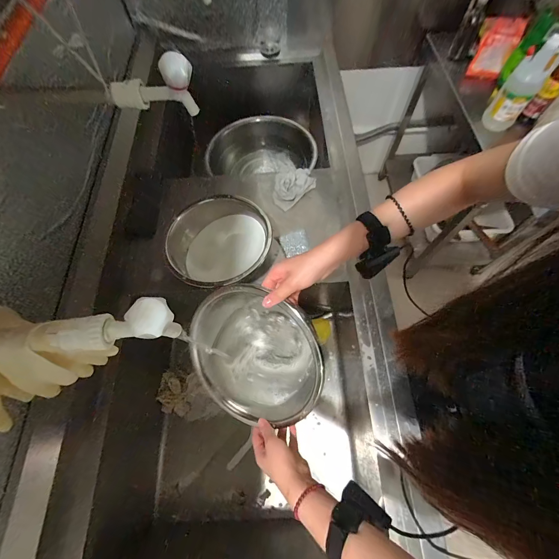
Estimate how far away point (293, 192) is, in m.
0.817
